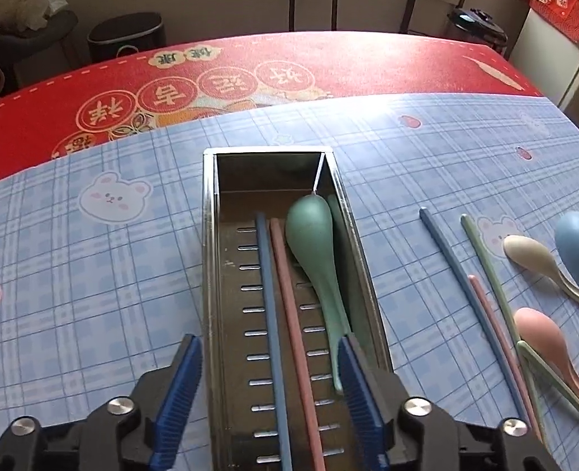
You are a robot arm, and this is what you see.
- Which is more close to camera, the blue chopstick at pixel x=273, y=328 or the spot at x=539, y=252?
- The blue chopstick at pixel x=273, y=328
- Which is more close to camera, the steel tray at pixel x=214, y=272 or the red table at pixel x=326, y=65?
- The steel tray
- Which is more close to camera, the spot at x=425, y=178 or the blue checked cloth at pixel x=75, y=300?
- The blue checked cloth at pixel x=75, y=300
